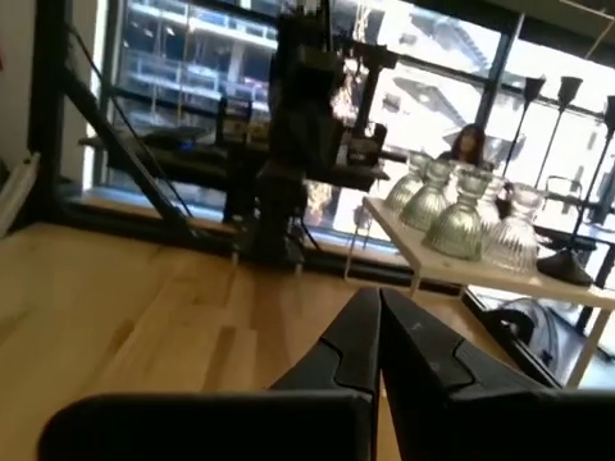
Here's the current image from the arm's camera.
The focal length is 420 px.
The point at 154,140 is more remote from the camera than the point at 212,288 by 22 inches.
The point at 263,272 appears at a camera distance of 27 inches.
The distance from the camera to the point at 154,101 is 137 inches.
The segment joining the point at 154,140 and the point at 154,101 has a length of 103 inches.
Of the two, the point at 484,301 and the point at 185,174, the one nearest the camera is the point at 484,301.
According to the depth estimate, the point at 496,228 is 18 inches from the camera.
